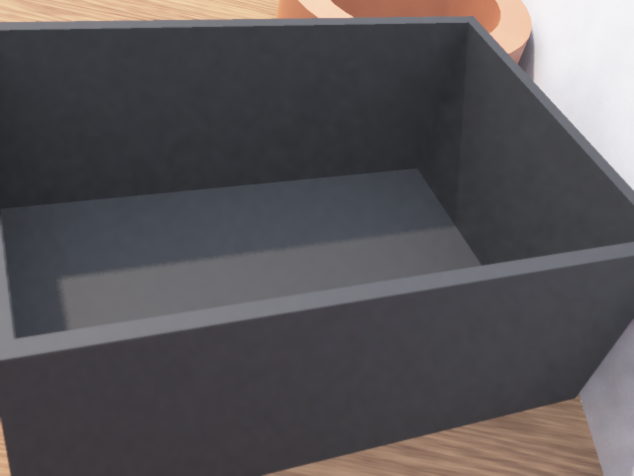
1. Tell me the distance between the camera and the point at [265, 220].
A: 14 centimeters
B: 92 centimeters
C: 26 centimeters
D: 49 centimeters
C: 26 centimeters
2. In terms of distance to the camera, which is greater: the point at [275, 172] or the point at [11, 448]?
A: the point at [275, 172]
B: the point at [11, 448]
A: the point at [275, 172]
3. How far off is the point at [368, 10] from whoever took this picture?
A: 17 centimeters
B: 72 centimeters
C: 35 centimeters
C: 35 centimeters
